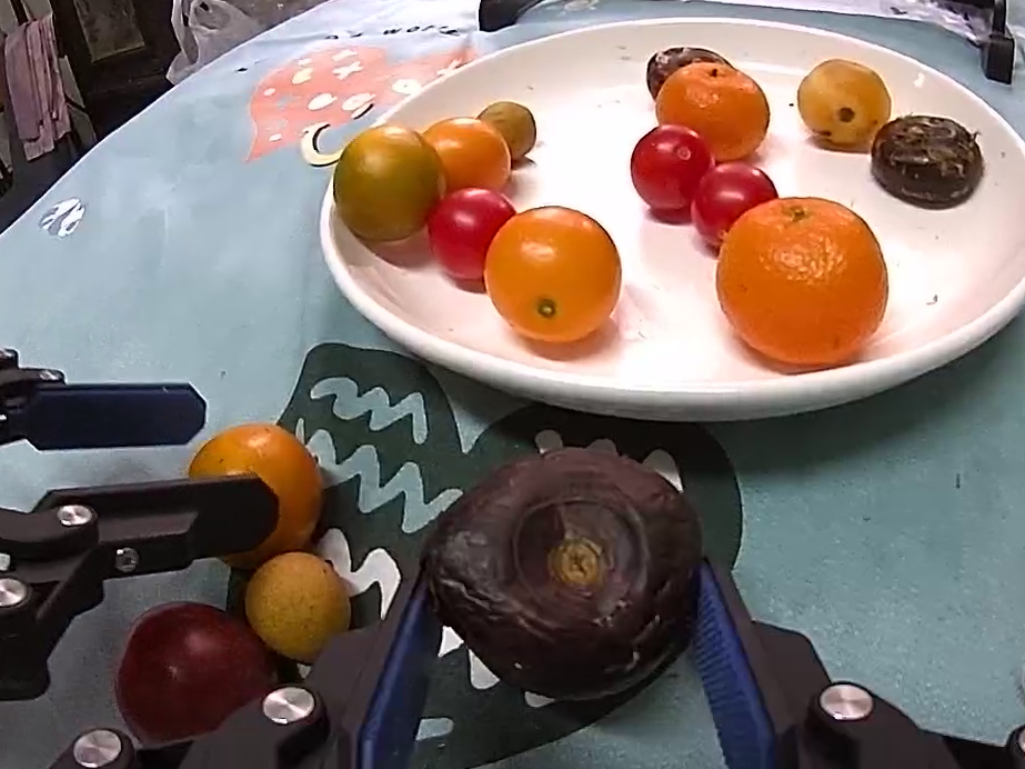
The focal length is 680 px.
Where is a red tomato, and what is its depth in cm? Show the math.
Location: (465, 225)
Opposite edges: (444, 268), (485, 189)
Size in pixels = √((485 − 444)² + (268 − 189)²) = 89 px
True size ≈ 2.8 cm
Depth = focal length × true size / size in pixels = 680 × 2.8 / 89 = 21.4 cm
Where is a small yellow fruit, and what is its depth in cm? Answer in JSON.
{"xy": [299, 600], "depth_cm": 14.1}
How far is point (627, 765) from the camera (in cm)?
12.5
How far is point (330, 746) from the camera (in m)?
0.073
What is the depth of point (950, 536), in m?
0.144
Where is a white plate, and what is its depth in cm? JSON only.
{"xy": [965, 269], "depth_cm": 19.0}
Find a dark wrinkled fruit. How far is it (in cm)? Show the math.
Location: (564, 566)
Opposite edges: (482, 661), (664, 479)
Size in pixels = √((664 − 482)² + (661 − 479)²) = 257 px
True size ≈ 4.4 cm
Depth = focal length × true size / size in pixels = 680 × 4.4 / 257 = 11.6 cm
